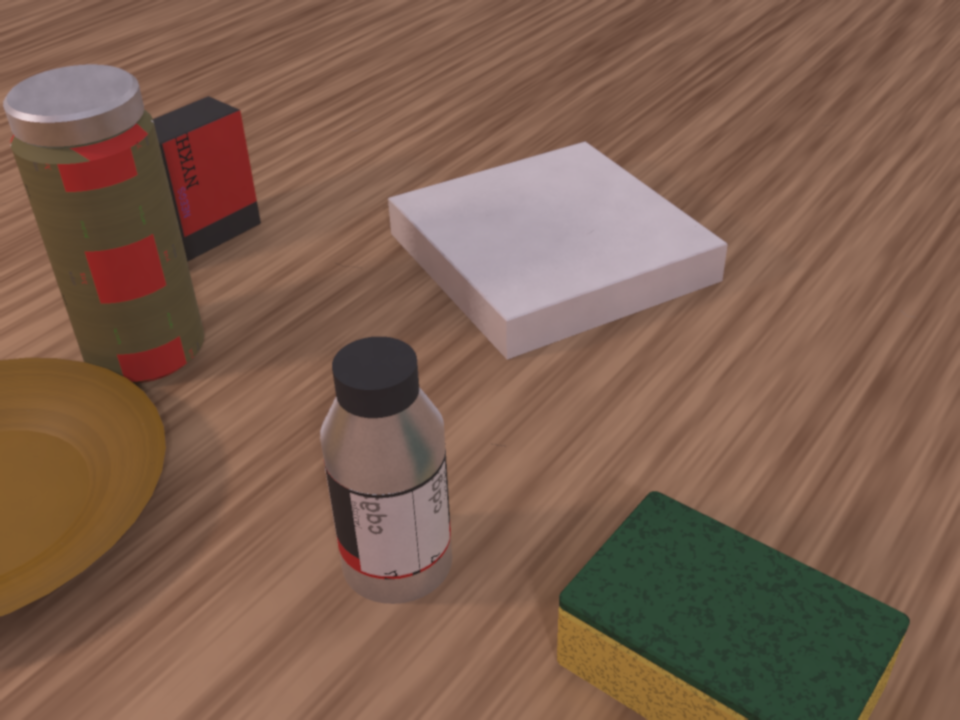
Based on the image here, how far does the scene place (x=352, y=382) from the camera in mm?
354

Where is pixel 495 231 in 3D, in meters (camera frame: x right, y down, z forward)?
(0.009, -0.072, 0.577)

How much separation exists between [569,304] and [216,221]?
0.224m

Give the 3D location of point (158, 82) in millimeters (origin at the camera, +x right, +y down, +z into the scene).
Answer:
(-252, -217, 810)

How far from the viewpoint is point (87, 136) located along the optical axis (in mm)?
436

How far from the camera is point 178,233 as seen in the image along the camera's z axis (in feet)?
1.637

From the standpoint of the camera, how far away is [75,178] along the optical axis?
0.442 meters

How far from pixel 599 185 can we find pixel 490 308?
5.31 inches

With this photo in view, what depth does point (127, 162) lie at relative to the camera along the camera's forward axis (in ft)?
1.476

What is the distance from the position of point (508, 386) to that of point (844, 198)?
0.277 metres

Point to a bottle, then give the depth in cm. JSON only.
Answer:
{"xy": [386, 473], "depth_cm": 36.5}

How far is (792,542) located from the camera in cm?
43.0

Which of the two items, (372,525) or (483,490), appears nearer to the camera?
(372,525)

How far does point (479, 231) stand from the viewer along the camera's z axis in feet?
1.894

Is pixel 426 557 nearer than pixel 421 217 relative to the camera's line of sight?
Yes

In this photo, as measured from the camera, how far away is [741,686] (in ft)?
1.089

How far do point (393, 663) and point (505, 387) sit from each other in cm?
16.5

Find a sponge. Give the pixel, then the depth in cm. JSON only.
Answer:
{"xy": [721, 625], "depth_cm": 35.1}

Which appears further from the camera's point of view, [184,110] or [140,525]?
[184,110]
